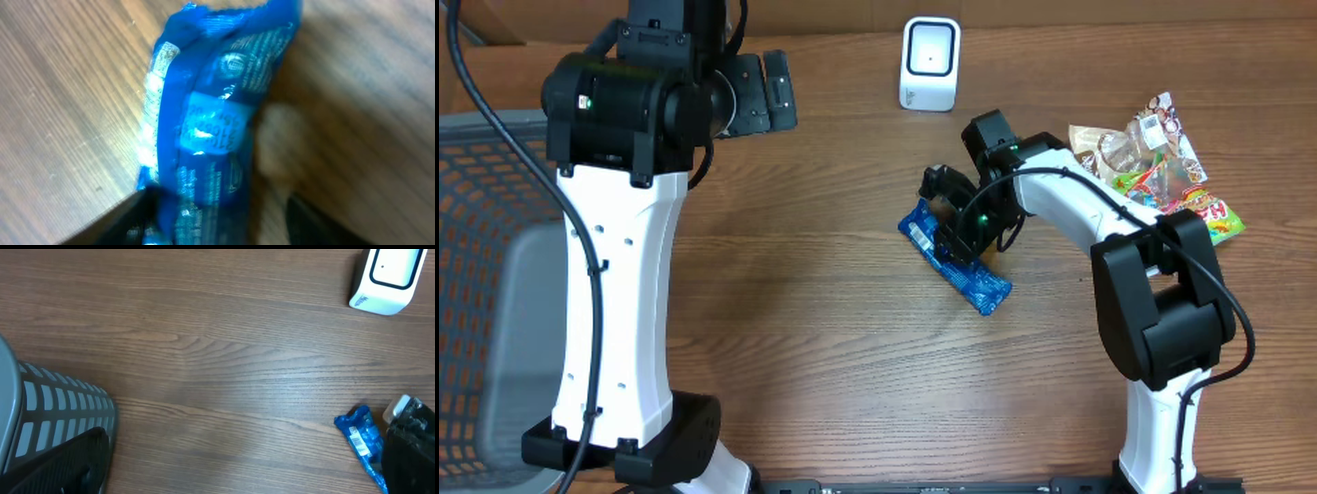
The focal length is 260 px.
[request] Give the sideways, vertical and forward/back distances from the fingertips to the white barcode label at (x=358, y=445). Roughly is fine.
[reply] Right: 19 cm, down: 24 cm, forward: 23 cm
